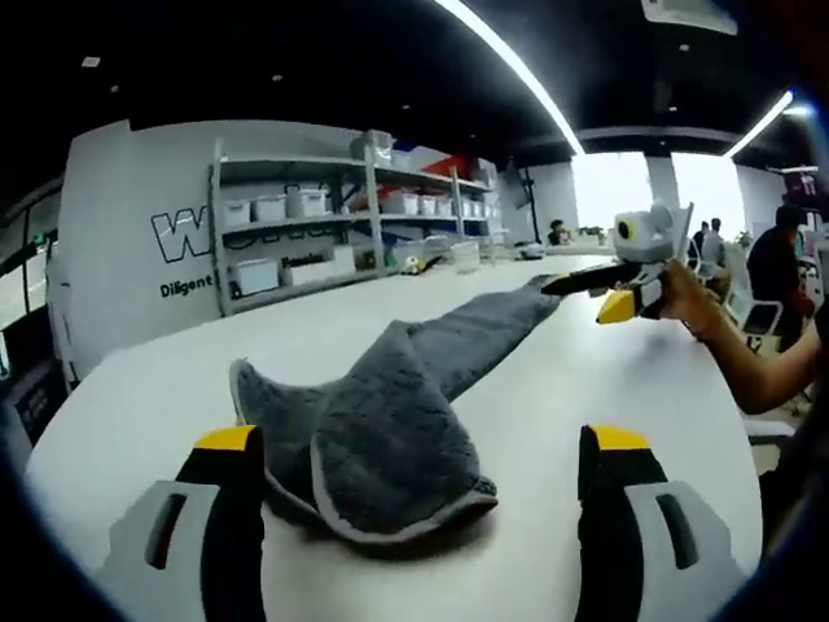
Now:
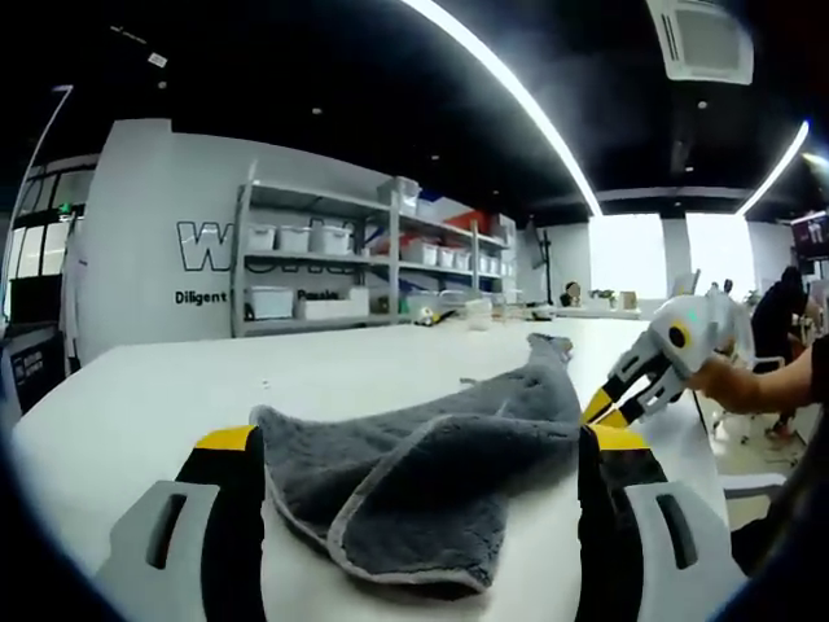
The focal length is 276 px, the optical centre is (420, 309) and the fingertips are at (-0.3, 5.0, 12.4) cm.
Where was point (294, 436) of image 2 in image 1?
[270, 399]
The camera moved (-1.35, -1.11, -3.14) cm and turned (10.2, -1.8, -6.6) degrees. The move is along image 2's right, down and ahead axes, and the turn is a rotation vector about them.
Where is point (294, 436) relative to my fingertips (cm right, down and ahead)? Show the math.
Match in image 1: (270, 399)
Lens distortion: too large to triangulate
Depth: about 21.6 cm
Right of the camera: about -11.6 cm
Down from the camera: about 11.6 cm
From the fingertips = (right, down, depth) - fingertips = (-11.6, 11.6, 21.6) - (-0.3, 5.0, 12.4) = (-11.3, 6.6, 9.2) cm
Between the fingers? no
